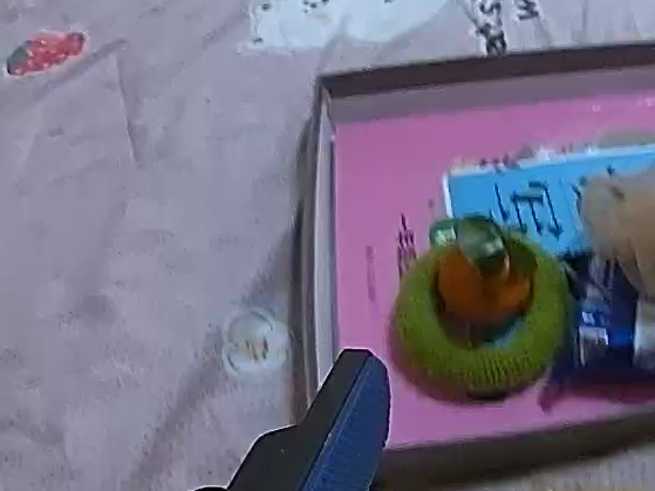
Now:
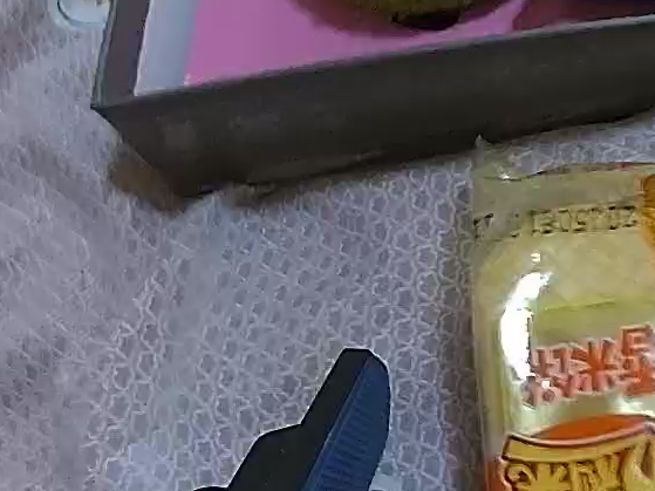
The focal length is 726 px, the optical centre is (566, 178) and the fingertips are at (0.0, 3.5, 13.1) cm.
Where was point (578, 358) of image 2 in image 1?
out of view
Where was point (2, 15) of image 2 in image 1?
[197, 367]
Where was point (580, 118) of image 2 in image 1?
[581, 454]
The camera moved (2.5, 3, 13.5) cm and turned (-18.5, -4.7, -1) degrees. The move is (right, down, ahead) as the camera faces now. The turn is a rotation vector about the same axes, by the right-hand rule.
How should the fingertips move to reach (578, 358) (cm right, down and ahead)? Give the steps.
In image 1: out of view, so can't triangulate
Depth ≈ 10.4 cm
Right of the camera = (x - centre x) * depth / focal length = (578 - 566) * 10.4 / 726 = 0.2 cm
Down from the camera = (y - centre y) * depth / focal length = (358 - 178) * 10.4 / 726 = 2.6 cm
Offset = (right, down, depth) - fingertips = (0.2, 2.6, 10.4) - (0.0, 3.5, 13.1) = (0.2, -0.9, -2.7) cm
Between the fingers? maybe
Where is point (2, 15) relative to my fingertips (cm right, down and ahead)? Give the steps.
In image 1: (197, 367)
Lens distortion: too large to triangulate
Depth ≈ 16.0 cm
Right of the camera ≈ -16.4 cm
Down from the camera ≈ -4.7 cm
Offset = (right, down, depth) - fingertips = (-16.4, -4.7, 16.0) - (0.0, 3.5, 13.1) = (-16.4, -8.2, 2.9) cm
Between the fingers? no
